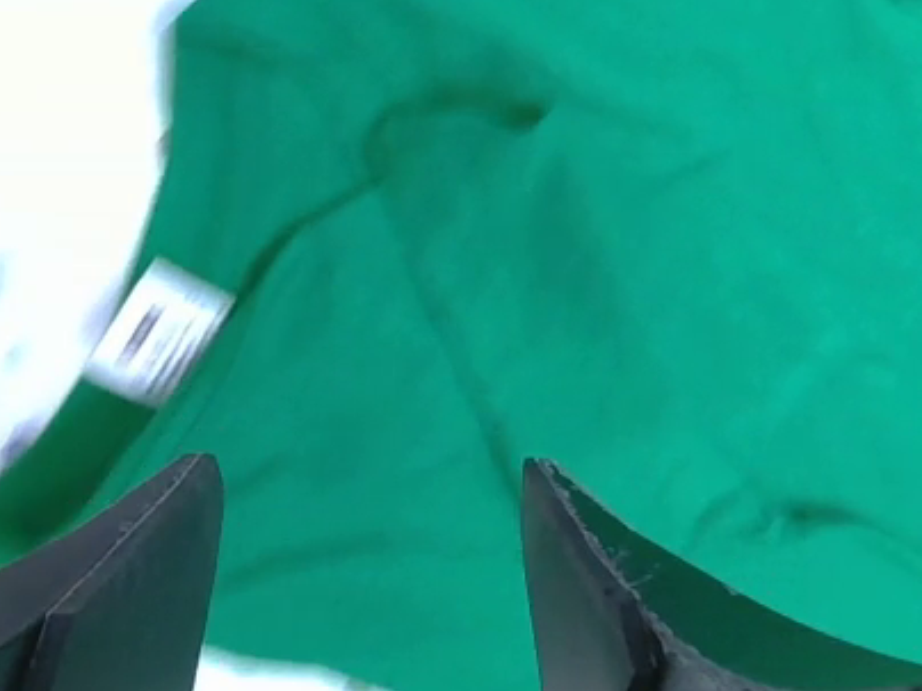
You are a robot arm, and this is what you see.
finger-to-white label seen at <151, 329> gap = 11.9 centimetres
